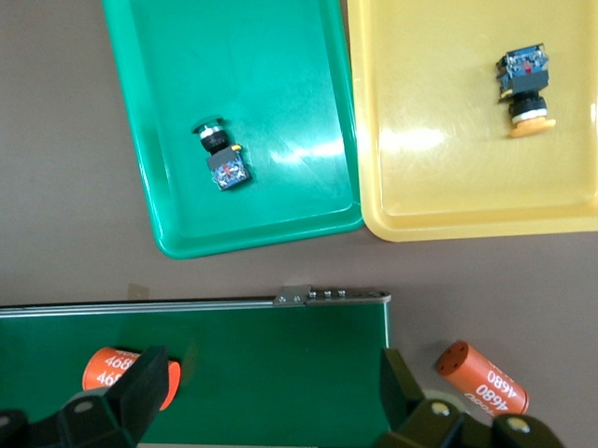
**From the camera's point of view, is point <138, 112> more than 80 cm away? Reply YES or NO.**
NO

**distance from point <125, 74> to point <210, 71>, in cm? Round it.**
Roughly 9 cm.

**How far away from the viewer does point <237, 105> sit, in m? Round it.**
0.41 m from the camera.

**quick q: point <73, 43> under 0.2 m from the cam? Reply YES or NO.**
NO

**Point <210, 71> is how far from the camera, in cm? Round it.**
The camera is 41 cm from point <210, 71>.

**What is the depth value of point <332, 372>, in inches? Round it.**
Somewhere near 14 in.

